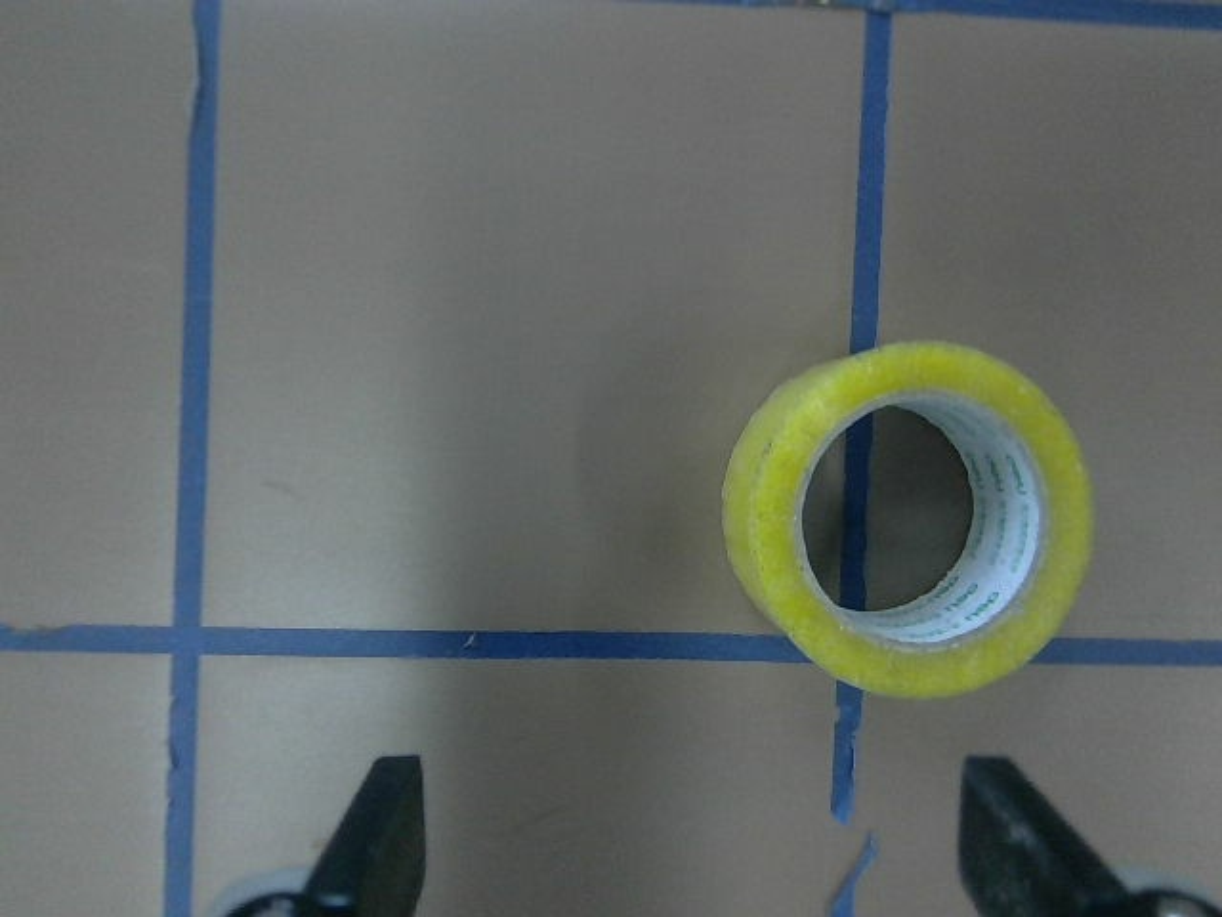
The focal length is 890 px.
(1) I'm wondering whether the tape at [768, 520] is less wide than 2 inches.
(1) No (2) Yes
Solution: (1)
(2) how far away is the tape at [768, 520] from the camera in this shot
(1) 10.4 inches (2) 17.4 inches
Solution: (1)
